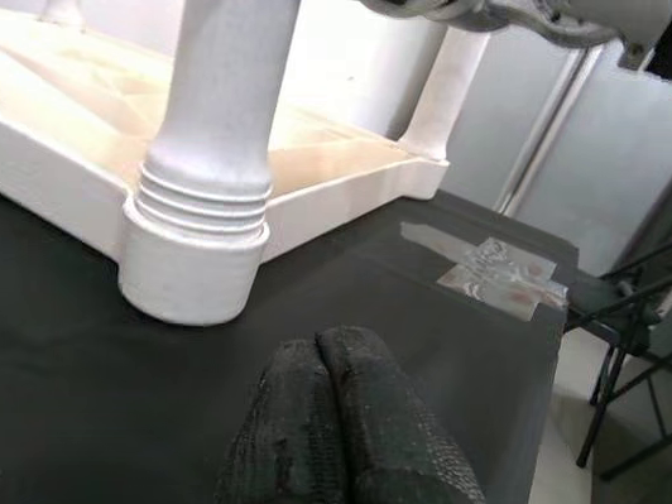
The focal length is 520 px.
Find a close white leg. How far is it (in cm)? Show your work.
Pixel: (196, 228)
Edges: (149, 150), (268, 165)
Size in the image = sqrt((268 - 149)**2 + (165 - 150)**2) = 120 px
Physical size ~ 4.2 cm
Distance from the camera = focal length * physical size / size in the image = 520 * 4.2 / 120 = 18.2 cm
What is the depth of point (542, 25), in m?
0.253
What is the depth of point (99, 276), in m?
0.215
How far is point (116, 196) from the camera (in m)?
0.205
